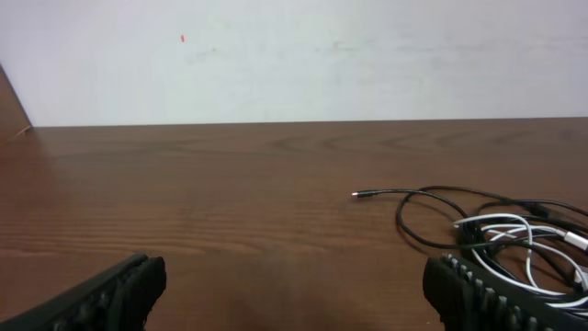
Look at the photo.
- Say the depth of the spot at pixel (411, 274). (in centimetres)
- It's about 29.3 centimetres away.
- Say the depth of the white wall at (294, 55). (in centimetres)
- It's about 55.0 centimetres away.
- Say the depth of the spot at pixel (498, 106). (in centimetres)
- It's about 60.1 centimetres away.
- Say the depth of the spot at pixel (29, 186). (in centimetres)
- It's about 43.6 centimetres away.
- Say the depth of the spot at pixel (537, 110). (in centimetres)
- It's about 60.8 centimetres away.
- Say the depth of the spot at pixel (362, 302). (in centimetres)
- It's about 26.9 centimetres away.
